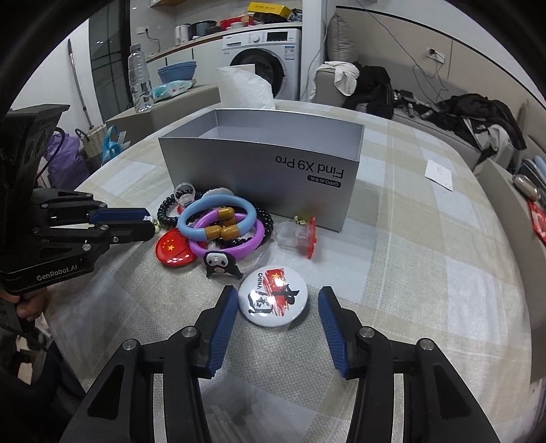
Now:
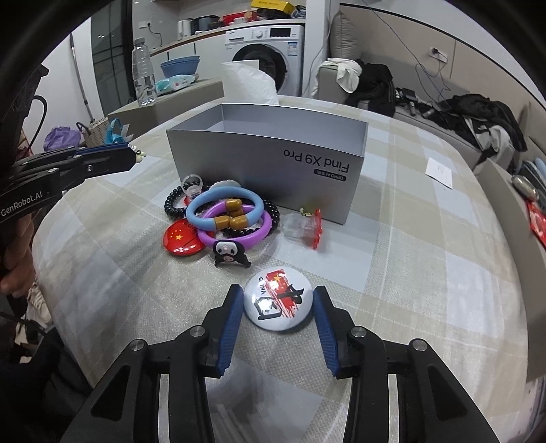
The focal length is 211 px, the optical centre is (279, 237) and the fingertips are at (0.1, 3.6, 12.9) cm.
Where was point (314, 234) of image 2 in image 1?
[308, 243]
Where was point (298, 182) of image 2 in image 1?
[291, 189]
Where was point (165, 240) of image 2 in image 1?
[157, 250]
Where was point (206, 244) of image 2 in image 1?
[197, 255]
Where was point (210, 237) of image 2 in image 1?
[202, 247]
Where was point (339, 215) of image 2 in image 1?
[334, 222]
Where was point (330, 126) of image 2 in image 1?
[325, 130]
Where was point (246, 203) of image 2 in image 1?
[239, 212]
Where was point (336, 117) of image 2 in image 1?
[332, 120]
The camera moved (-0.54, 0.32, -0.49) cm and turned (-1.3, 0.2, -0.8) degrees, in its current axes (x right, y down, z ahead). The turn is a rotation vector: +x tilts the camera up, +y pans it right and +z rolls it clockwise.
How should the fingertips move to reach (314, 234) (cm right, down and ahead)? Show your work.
Match in image 1: (308, 243)
Lens distortion: small
Corrected for the turn = (308, 243) rotated by (1.3, -0.2, 0.8) degrees = (307, 239)
Disparity in x = 307 − 314 = -7 px, too small to triangulate
Depth by eye ≈ 14.9 cm
Right of the camera = (x − centre x) × depth / focal length = (314 − 279) × 14.9 / 211 = 2.5 cm
Down from the camera = (y − centre y) × depth / focal length = (234 − 237) × 14.9 / 211 = -0.2 cm
From the fingertips = (right, down, depth) − fingertips = (2.5, -0.2, 14.9) − (0.1, 3.6, 12.9) = (2.4, -3.8, 2.0) cm
If I closed now, would that point be between the fingertips? no
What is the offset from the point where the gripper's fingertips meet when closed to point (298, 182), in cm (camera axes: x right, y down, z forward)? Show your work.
Match in image 1: (291, 189)
Lens distortion: small
Corrected for the turn = (291, 189) rotated by (1.3, -0.2, 0.8) degrees = (291, 184)
Disparity in x = 291 − 298 = -7 px, too small to triangulate
Depth by eye ≈ 15.8 cm
Right of the camera = (x − centre x) × depth / focal length = (298 − 279) × 15.8 / 211 = 1.4 cm
Down from the camera = (y − centre y) × depth / focal length = (182 − 237) × 15.8 / 211 = -4.1 cm
From the fingertips = (right, down, depth) − fingertips = (1.4, -4.1, 15.8) − (0.1, 3.6, 12.9) = (1.3, -7.7, 2.9) cm
If I closed now, would that point be between the fingertips? no
